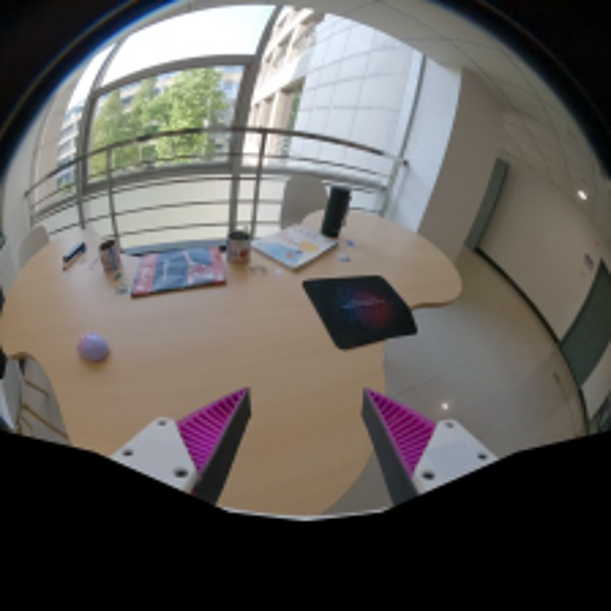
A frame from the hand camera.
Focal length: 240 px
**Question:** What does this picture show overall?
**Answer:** It shows a fisheye view of a room with a curved table holding several items in front of large windows, with a gripper's two fingers in the foreground.

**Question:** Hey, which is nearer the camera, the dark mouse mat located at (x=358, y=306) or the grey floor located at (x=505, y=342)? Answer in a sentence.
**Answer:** Between the dark mouse mat located at (x=358, y=306) and the grey floor located at (x=505, y=342), the one closer to the camera is the dark mouse mat.

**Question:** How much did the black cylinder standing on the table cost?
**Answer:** I can't tell its price from the photo.

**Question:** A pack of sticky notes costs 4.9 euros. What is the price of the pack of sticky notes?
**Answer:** 4.9 euros

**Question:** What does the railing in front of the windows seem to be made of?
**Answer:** The railing seems to be made of metal.

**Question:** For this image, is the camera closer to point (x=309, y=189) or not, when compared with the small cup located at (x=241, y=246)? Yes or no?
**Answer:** No

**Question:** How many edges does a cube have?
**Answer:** A cube has twelve edges.

